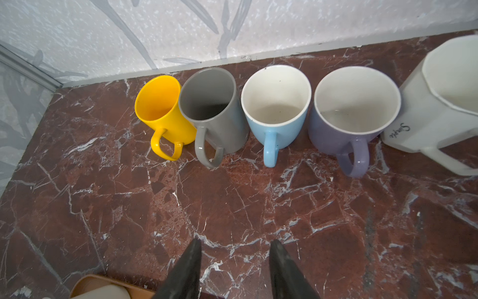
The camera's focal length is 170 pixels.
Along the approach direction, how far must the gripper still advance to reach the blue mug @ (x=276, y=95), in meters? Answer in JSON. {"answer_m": 0.200}
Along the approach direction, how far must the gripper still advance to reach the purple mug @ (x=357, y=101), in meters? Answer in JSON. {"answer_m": 0.178}
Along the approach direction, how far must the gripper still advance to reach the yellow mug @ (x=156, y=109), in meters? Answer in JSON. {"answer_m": 0.241}
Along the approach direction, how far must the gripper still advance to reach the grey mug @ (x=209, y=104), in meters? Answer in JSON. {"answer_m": 0.212}
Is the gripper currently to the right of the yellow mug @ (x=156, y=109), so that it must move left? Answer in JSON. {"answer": true}
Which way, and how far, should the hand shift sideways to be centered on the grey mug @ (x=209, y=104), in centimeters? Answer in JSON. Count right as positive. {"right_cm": -3.3}
